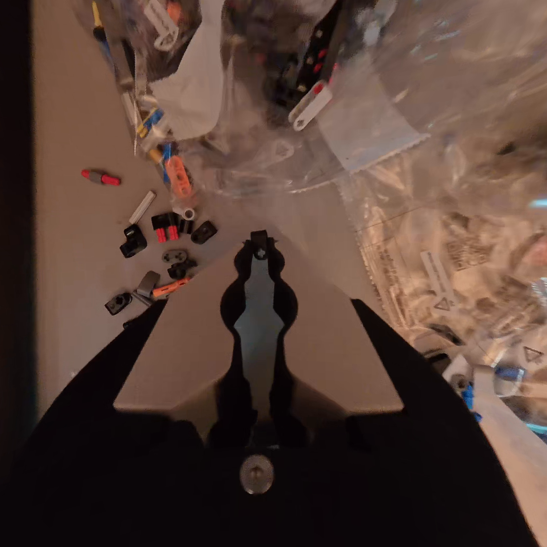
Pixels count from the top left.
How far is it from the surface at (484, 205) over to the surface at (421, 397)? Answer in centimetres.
around 13.7cm
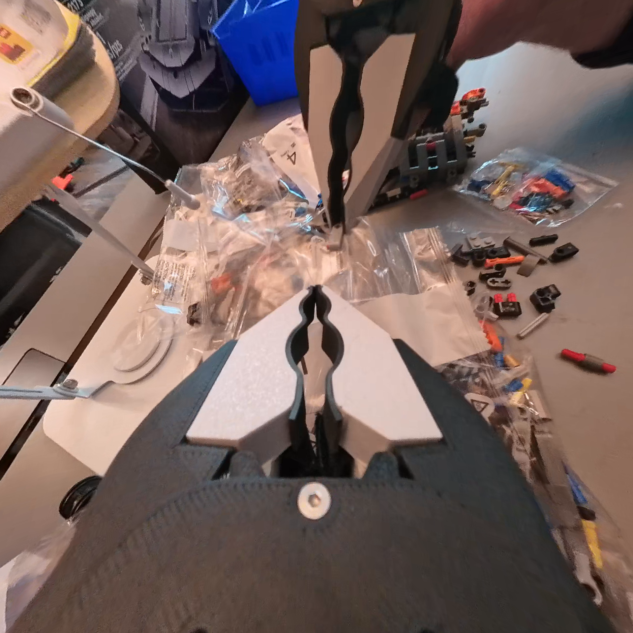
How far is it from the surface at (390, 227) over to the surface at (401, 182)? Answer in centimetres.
around 5.4cm
